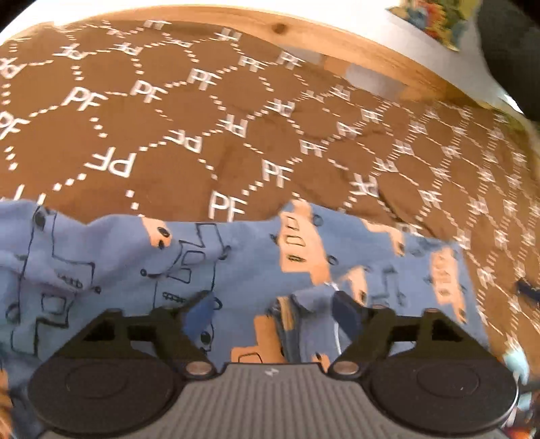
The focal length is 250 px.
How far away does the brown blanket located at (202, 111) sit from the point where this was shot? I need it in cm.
about 22.5 centimeters
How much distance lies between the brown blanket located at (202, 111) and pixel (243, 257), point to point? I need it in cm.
about 15.8 centimeters
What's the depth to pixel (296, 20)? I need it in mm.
about 269 millimeters
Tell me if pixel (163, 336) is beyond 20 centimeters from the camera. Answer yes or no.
no
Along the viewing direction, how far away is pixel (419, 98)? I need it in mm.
about 380 millimeters
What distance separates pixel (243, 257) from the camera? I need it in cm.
about 16.9 centimeters
